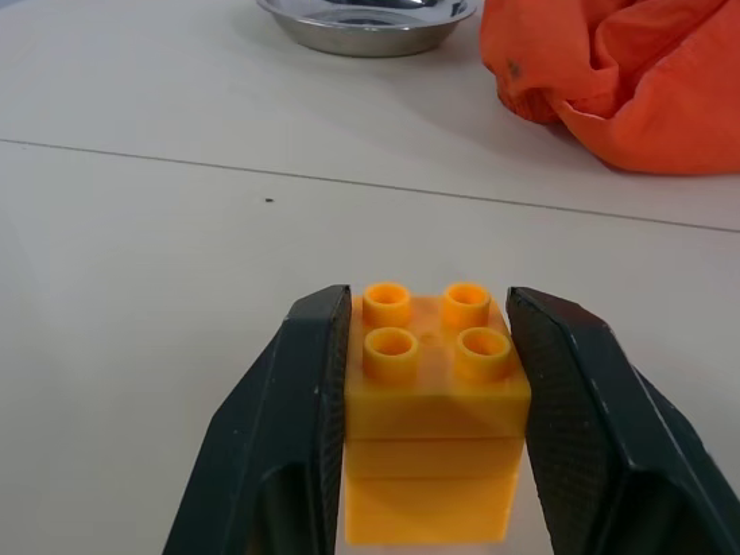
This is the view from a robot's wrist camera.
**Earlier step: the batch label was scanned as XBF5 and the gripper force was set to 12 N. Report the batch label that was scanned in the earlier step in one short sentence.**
The scanned batch label was XBF5.

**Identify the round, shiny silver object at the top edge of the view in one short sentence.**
It is a metal bowl.

**Measure how much further back the surface at column 729, row 90 is relative to the yellow-orange cube near column 432, row 398.**
~14.6 centimetres.

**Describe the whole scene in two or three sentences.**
Two dark gripper fingers hold a yellow-orange toy brick with four round studs on top. Behind it is a pale surface crossed by a thin dark line. A shiny metal bowl sits at the top, and a crumpled piece of orange fabric lies at the upper right.

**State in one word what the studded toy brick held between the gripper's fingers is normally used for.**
Building

